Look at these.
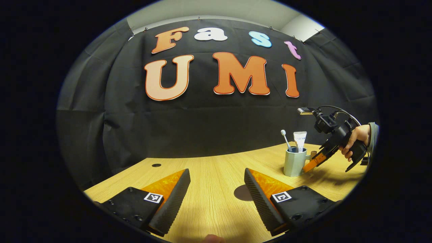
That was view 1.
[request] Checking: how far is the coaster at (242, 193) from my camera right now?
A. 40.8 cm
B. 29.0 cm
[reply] B
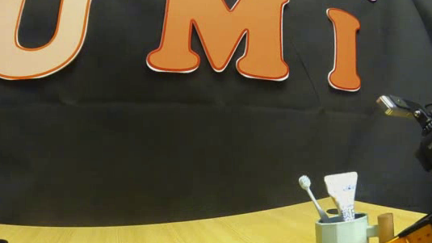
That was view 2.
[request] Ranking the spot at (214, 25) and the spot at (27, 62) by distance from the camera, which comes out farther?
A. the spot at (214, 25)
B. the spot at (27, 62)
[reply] A
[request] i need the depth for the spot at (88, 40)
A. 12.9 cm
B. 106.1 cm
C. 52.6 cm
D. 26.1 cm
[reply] C
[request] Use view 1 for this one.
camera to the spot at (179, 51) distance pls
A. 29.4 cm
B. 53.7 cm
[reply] B
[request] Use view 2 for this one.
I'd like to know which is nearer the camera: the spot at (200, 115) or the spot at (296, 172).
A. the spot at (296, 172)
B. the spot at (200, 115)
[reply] B
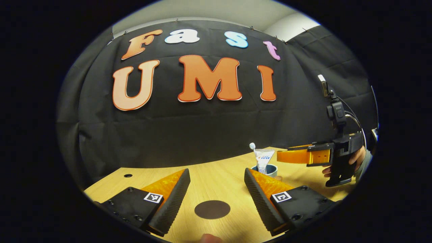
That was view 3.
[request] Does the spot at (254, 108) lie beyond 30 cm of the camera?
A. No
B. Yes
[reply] B
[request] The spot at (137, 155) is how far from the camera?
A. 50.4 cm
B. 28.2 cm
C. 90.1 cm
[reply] A
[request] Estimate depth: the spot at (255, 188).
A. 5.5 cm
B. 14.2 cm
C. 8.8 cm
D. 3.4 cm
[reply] C
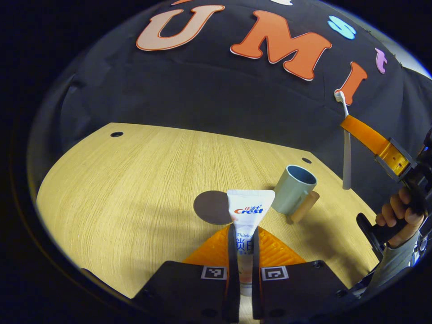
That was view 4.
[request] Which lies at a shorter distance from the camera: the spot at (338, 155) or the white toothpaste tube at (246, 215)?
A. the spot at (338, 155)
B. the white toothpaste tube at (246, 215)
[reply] B
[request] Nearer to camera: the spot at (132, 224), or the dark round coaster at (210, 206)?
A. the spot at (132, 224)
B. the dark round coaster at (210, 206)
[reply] A
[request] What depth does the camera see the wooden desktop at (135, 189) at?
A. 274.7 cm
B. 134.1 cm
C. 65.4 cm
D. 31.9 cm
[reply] D
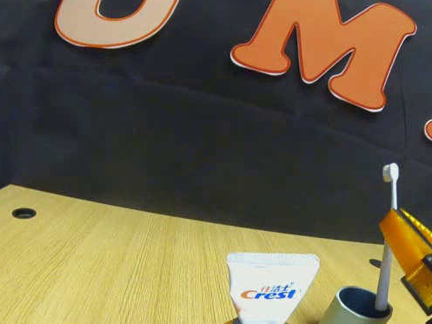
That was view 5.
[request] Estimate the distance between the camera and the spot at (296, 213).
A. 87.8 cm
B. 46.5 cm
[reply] A
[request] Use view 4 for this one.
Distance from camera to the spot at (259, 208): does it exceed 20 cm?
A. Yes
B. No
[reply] B
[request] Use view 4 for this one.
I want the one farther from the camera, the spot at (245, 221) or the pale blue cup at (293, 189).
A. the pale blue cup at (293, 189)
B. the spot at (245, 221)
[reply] A
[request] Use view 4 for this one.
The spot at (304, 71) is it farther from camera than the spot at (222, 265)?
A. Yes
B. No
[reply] A
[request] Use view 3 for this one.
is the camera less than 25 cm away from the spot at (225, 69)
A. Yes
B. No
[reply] B
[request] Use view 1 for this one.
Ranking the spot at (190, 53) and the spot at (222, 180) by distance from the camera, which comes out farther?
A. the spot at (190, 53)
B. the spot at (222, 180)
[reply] A
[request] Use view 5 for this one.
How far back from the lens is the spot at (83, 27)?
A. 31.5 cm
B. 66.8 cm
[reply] B
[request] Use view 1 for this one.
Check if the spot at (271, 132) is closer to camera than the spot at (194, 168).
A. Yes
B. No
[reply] B
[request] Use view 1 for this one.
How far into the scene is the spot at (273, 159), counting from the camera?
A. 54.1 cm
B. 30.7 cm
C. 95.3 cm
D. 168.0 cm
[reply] A
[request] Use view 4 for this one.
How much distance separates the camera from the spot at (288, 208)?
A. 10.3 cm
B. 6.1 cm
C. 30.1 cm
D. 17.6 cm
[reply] C
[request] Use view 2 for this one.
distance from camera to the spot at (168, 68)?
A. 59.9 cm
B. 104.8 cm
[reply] A
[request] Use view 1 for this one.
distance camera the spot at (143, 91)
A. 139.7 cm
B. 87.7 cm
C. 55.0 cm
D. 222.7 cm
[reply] C
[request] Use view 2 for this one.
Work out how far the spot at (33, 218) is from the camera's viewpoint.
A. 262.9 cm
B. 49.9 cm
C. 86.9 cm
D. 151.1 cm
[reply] B
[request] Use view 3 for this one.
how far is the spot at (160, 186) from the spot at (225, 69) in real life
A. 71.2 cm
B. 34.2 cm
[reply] A
